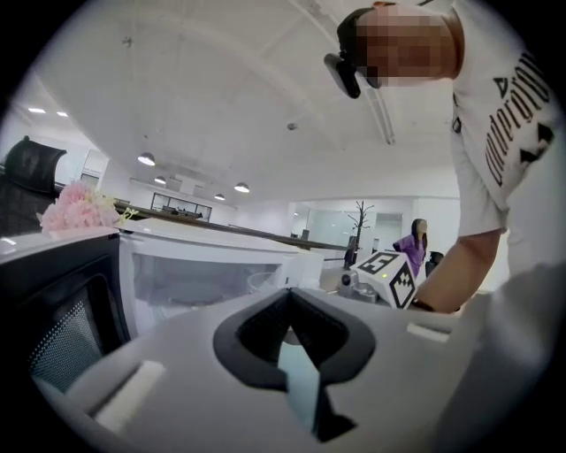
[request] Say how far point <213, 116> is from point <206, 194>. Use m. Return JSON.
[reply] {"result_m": 4.16}
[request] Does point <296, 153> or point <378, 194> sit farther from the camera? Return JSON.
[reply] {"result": "point <296, 153>"}
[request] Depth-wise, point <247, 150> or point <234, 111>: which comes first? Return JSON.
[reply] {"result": "point <234, 111>"}
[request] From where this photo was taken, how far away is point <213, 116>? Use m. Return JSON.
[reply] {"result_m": 2.65}
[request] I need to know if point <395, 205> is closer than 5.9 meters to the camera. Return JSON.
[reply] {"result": true}
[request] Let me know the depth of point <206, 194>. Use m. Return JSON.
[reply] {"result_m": 6.00}
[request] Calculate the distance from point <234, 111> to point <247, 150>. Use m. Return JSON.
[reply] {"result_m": 1.63}
